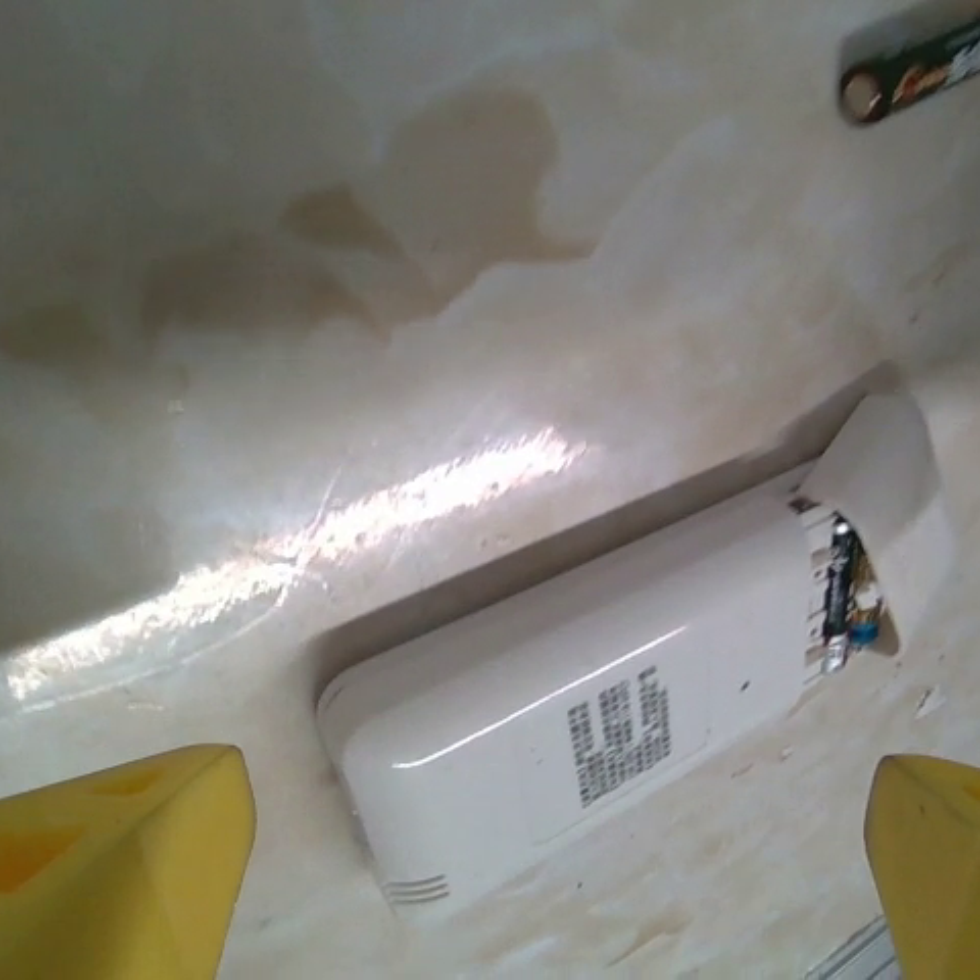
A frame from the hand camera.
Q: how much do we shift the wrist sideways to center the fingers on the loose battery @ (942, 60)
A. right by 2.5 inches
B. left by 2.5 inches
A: A. right by 2.5 inches
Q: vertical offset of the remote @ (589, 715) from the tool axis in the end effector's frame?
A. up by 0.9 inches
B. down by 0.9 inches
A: B. down by 0.9 inches
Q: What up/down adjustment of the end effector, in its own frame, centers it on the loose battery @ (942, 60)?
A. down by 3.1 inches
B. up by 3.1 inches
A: B. up by 3.1 inches
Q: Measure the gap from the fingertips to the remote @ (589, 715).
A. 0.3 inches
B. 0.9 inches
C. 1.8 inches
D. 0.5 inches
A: C. 1.8 inches
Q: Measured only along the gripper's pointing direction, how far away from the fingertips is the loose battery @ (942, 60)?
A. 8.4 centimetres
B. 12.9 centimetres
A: A. 8.4 centimetres
